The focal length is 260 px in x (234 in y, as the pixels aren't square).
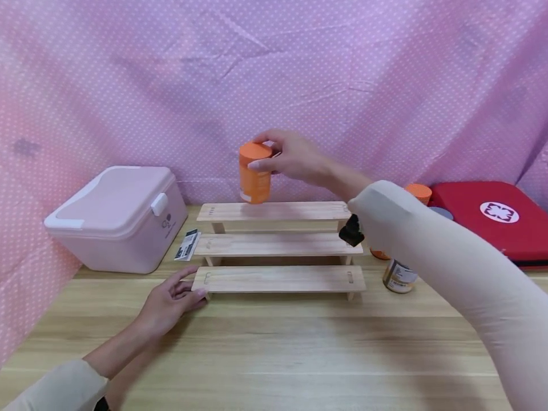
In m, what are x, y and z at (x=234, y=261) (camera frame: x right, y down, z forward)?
(-0.085, 0.133, 0.572)

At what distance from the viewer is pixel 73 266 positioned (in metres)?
0.551

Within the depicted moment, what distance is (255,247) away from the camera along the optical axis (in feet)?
1.575

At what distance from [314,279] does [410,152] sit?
394 millimetres

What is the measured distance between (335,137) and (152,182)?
386 millimetres

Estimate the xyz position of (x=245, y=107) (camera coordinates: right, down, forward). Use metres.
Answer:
(-0.058, -0.226, 0.551)

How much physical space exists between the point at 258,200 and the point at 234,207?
0.080 meters

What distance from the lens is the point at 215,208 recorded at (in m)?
0.517

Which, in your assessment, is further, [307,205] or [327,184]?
[307,205]

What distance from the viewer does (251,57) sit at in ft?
1.658

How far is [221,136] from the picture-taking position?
1.915 ft

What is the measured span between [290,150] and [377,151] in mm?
318

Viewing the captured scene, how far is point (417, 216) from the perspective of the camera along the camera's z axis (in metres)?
0.262

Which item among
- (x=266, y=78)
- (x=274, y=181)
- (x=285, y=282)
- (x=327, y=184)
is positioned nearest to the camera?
(x=327, y=184)

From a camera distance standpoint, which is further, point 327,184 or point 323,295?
point 323,295

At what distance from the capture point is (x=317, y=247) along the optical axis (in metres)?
0.475

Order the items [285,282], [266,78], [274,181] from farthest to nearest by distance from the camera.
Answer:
[274,181] → [266,78] → [285,282]

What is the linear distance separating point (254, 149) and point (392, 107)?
31.0 cm

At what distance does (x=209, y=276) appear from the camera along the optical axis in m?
0.481

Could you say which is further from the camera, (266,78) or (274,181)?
(274,181)

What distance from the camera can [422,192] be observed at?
521 millimetres

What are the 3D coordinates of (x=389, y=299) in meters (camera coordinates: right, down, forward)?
(0.200, 0.182, 0.452)

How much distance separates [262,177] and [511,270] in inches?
12.76
